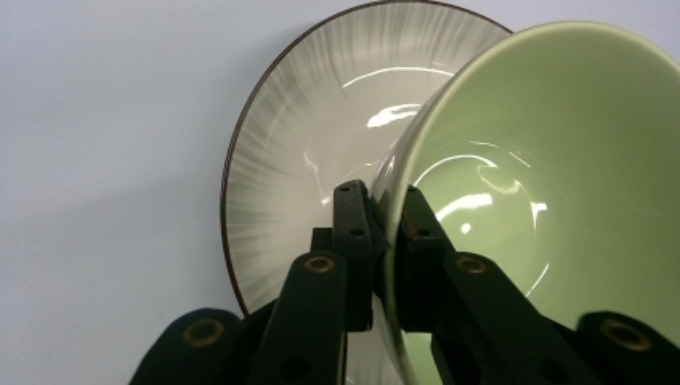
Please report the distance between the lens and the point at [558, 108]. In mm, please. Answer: approx. 138mm
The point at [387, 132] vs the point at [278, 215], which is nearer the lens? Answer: the point at [278, 215]
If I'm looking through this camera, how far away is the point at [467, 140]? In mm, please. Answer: approx. 160mm
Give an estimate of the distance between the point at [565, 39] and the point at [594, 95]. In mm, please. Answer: approx. 41mm
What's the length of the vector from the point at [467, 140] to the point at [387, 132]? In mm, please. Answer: approx. 37mm
